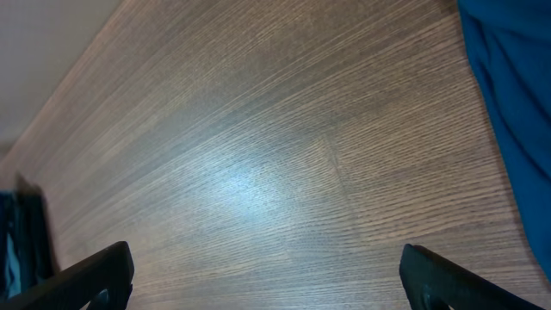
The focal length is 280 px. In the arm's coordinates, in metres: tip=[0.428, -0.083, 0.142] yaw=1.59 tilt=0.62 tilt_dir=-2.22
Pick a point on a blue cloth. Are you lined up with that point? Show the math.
Blue cloth: pixel (505, 24)
Going straight down, the gripper lands at: (364, 187)
Error right in the image ≈ 0.082 m
Error up in the image ≈ 0.106 m
Image right, in the arm's axes = (cos(yaw), sin(yaw)) = (cos(1.59), sin(1.59)) = (-0.019, 1.000)
Image up, in the arm's axes = (-sin(yaw), cos(yaw)) = (-1.000, -0.019)
Move = error right · image right + error up · image up = 0.082 · (-0.019, 1.000) + 0.106 · (-1.000, -0.019) = (-0.108, 0.080) m
Target = tip + move = (0.428, -0.083) + (-0.108, 0.080) = (0.320, -0.003) m
Length of the move = √((-0.108)² + 0.080²) = 0.134 m
Lined up (within 0.02 m)? 0.134 ≥ 0.02, so no
